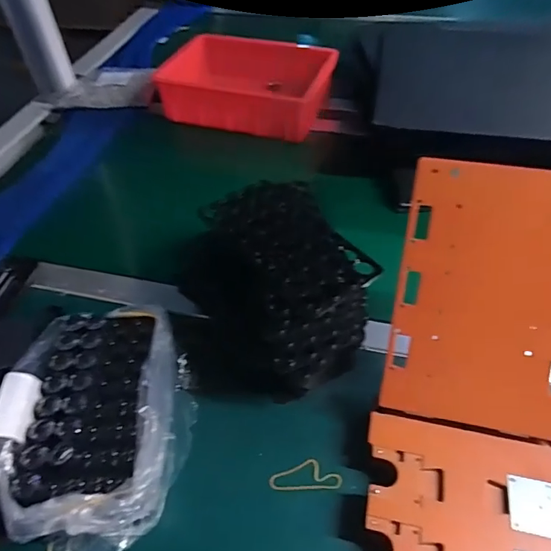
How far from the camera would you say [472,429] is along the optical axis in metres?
0.43

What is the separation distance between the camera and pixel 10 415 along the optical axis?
0.41 m

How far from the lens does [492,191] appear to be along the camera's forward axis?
0.40 metres

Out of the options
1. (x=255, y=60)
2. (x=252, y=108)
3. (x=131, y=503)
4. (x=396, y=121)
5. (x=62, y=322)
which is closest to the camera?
(x=131, y=503)

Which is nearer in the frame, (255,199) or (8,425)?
(8,425)

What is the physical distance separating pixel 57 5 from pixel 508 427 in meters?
2.53

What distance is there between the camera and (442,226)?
41.1cm

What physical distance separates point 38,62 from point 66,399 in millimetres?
729

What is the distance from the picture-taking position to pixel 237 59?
876mm

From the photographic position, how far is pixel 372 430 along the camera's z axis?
437 mm

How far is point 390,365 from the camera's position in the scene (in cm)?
43.4

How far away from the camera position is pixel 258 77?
2.866ft

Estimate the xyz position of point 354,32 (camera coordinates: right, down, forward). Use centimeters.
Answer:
(14.7, -45.6, 86.6)

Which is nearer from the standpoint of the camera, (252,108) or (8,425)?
(8,425)

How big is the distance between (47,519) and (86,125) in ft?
2.20

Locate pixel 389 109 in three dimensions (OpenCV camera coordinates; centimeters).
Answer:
(16.2, -23.5, 65.5)

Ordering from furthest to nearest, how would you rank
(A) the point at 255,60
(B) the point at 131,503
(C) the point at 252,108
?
(A) the point at 255,60, (C) the point at 252,108, (B) the point at 131,503

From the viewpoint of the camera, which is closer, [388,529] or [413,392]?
[388,529]

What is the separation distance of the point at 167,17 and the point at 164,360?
100.0 centimetres

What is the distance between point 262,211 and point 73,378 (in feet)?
0.83

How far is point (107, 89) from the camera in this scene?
87.0 cm

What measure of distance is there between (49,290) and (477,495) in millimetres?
534

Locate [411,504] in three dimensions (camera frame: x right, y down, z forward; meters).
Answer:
(0.116, 0.196, 0.395)
